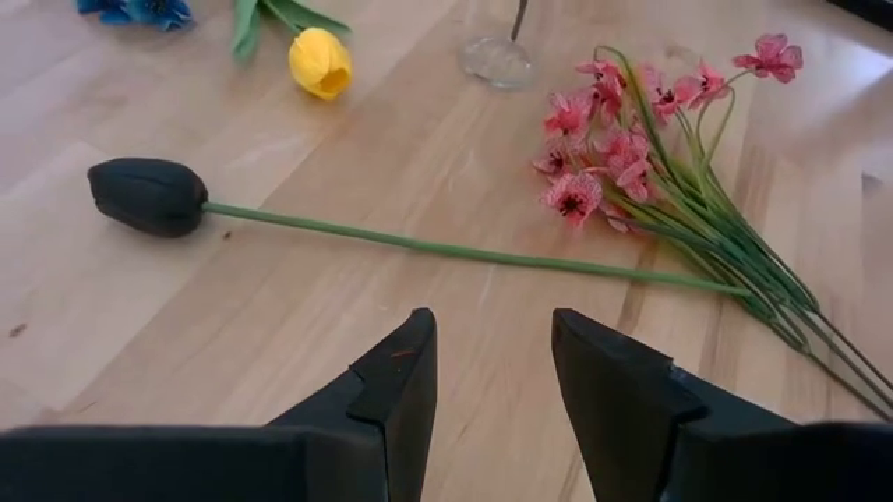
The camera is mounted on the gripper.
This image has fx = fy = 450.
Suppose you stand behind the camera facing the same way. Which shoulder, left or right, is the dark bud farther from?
right
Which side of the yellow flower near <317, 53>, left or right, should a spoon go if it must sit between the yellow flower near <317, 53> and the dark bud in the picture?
left
